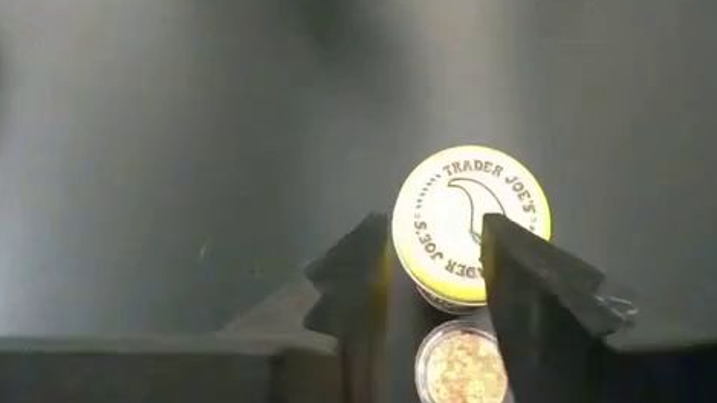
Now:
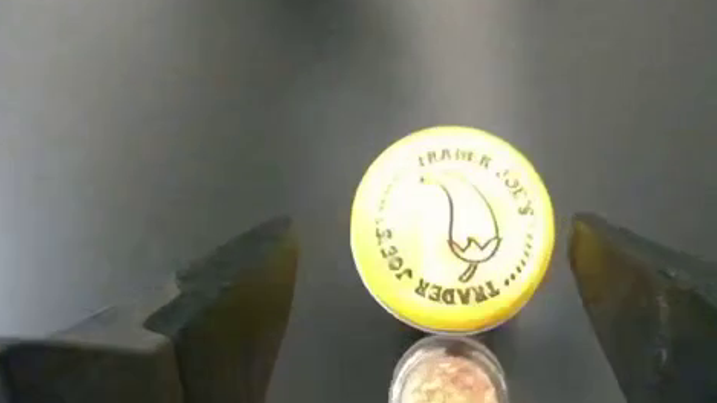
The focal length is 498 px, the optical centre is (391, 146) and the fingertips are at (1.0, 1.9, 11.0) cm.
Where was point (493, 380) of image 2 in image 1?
[501, 353]
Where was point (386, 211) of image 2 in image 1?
[422, 208]
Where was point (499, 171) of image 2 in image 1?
[508, 178]
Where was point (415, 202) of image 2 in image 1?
[444, 201]
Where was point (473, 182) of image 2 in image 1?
[488, 186]
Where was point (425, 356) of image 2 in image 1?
[447, 333]
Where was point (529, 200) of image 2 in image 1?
[531, 200]
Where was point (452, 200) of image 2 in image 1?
[472, 200]
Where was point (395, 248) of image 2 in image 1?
[429, 236]
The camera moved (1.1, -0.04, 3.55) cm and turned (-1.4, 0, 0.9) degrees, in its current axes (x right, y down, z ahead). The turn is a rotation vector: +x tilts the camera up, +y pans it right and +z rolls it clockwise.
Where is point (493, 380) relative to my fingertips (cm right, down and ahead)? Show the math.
In image 1: (501, 353)
Lens distortion: small
Corrected for the turn = (501, 353) rotated by (1.4, 0, -0.9) degrees = (503, 337)
Disparity in y = 337 - 380 = -43 px
Pixels from centre = 337 - 146 = 191 px
Depth = (focal length × move down - pixels from centre × move ahead) / disparity = (498 × (-0.04) - 191 × 3.55) / (-43) = (-19.92 - 678.05) / (-43) = -697.97 / (-43) = 16.2 cm
Right of the camera = (x - centre x) × depth / focal length = (493 - 391) × 16.2 / 498 = 3.3 cm
Down from the camera = (y - centre y) × depth / focal length = (380 - 146) × 16.2 / 498 = 7.6 cm
From the fingertips = (right, down, depth) - fingertips = (3.3, 7.6, 16.2) - (1.0, 1.9, 11.0) = (2.3, 5.7, 5.2) cm
Between the fingers? no
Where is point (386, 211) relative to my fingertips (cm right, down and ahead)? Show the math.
In image 1: (422, 208)
Lens distortion: small
Corrected for the turn = (422, 208) rotated by (1.4, 0, -0.9) degrees = (423, 195)
Disparity in x = 423 - 386 = 37 px
Pixels from centre = 423 - 391 = 32 px
Depth = (focal length × move right - pixels from centre × move ahead) / disparity = (498 × 1.1 - 32 × 3.55) / 37 = (547.8 - 113.6) / 37 = 434.2 / 37 = 11.7 cm
Right of the camera = (x - centre x) × depth / focal length = (386 - 391) × 11.7 / 498 = -0.1 cm
Down from the camera = (y - centre y) × depth / focal length = (211 - 146) × 11.7 / 498 = 1.5 cm
From the fingertips = (right, down, depth) - fingertips = (-0.1, 1.5, 11.7) - (1.0, 1.9, 11.0) = (-1.1, -0.4, 0.7) cm
Between the fingers? maybe
